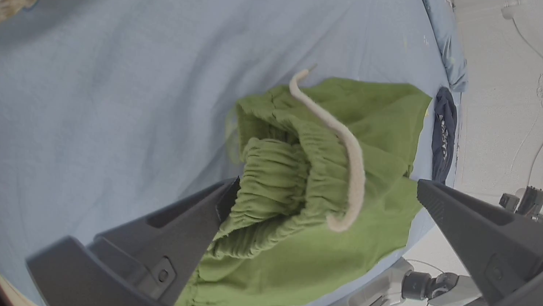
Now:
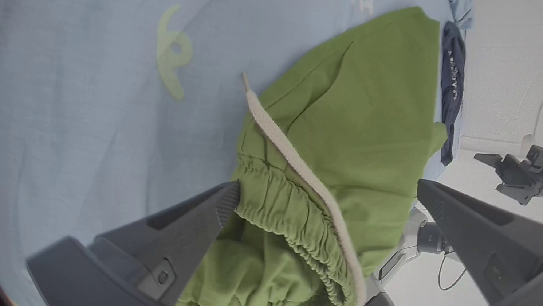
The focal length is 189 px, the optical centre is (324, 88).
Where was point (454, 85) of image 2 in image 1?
[444, 146]
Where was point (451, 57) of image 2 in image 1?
[442, 120]
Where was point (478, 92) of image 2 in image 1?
[472, 148]
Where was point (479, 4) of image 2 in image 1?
[475, 65]
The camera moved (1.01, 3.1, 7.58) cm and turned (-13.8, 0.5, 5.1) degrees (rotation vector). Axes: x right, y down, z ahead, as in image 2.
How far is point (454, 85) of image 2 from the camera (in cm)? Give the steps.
Same point in image 1: (444, 146)
Lens distortion: too large to triangulate
Depth ≈ 50.6 cm
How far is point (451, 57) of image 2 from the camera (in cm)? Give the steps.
Same point in image 1: (442, 120)
Lens distortion: too large to triangulate
Depth ≈ 51.8 cm
